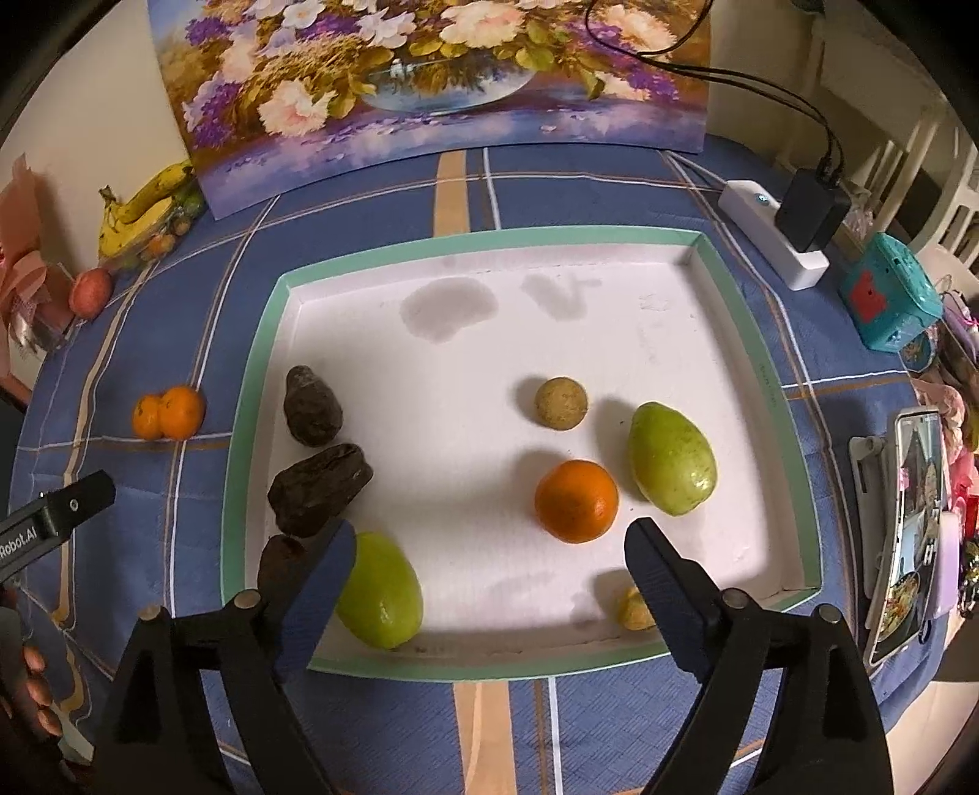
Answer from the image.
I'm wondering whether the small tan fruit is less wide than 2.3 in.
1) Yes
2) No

1

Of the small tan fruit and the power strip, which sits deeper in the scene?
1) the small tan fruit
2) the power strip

2

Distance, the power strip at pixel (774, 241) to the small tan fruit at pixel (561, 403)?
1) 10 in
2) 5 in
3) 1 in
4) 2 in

1

